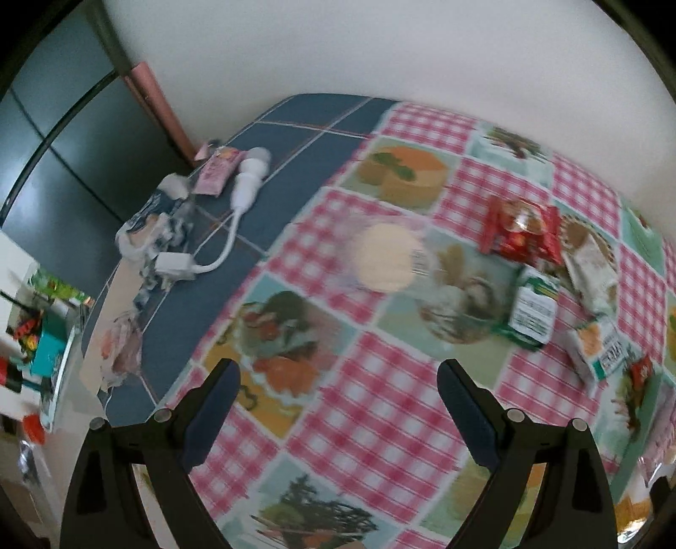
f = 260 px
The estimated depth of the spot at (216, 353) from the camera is 23.0 centimeters.
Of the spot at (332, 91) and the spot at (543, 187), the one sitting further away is the spot at (332, 91).
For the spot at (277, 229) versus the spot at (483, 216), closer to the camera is the spot at (483, 216).
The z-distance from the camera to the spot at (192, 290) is 27.2 centimeters.
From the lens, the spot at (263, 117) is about 44.9 centimeters away.
